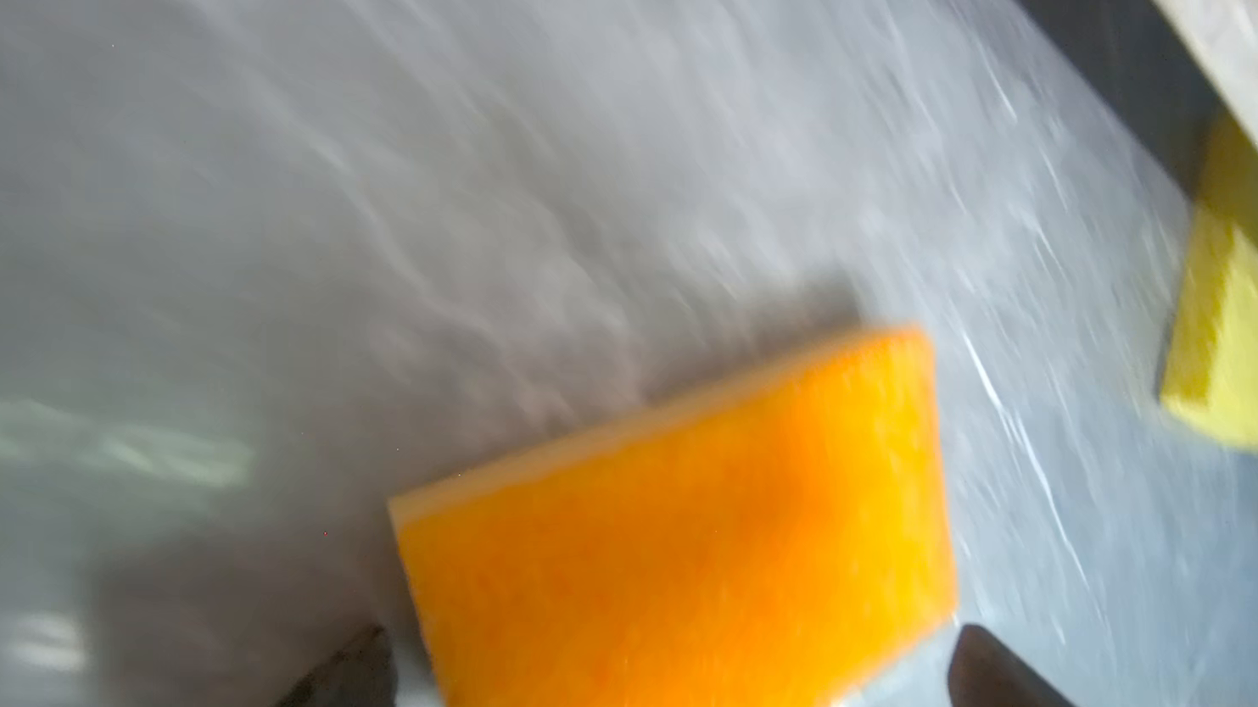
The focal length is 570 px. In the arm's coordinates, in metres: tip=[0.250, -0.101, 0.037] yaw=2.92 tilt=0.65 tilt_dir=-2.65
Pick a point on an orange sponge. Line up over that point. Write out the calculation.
Orange sponge: pixel (675, 567)
Going straight down, the gripper lands at: (641, 634)
Gap right in the image ≈ 0.007 m
Gap up in the image ≈ 0.010 m
Image right, in the arm's axes = (cos(yaw), sin(yaw)) = (cos(2.92), sin(2.92)) = (-0.976, 0.220)
Image up, in the arm's axes = (-sin(yaw), cos(yaw)) = (-0.220, -0.976)
Move = gap right × image right + gap up × image up = 0.007 × (-0.976, 0.220) + 0.010 × (-0.220, -0.976) = (-0.009, -0.008) m
New position = tip + move = (0.250, -0.101) + (-0.009, -0.008) = (0.241, -0.109) m
Length of the move = √((-0.009)² + (-0.008)²) = 0.012 m
Lined up to begin with (within 0.02 m)? 0.012 < 0.02, so yes
